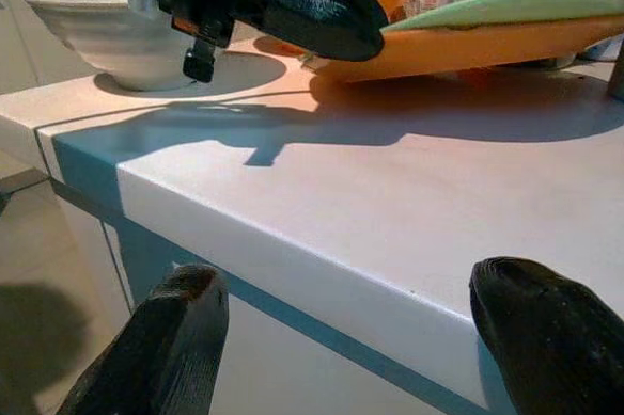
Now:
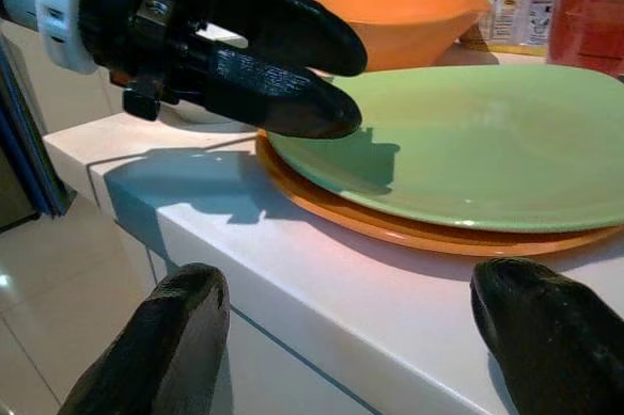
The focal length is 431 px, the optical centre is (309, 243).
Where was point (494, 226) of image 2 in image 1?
moved
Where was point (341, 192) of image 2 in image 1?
moved
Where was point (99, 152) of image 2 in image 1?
[47, 116]
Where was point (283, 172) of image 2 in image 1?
moved
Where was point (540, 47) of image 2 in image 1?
hidden
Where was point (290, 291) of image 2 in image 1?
[240, 215]
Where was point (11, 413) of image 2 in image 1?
out of view
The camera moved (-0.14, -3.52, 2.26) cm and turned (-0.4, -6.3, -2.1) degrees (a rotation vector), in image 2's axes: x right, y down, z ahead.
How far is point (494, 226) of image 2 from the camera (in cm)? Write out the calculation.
Same point in image 1: it moved, so can't triangulate
Depth ≈ 15.8 cm
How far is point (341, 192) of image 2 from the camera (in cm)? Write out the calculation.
Same point in image 1: it moved, so can't triangulate
Depth ≈ 18.6 cm
